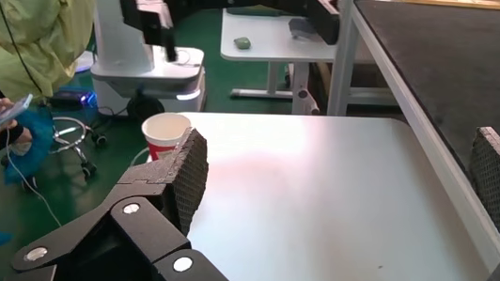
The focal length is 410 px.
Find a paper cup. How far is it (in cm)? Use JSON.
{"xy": [164, 127], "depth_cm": 71.6}
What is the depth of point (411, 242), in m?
0.657
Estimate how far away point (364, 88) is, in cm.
126.2
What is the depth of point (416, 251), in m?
0.643
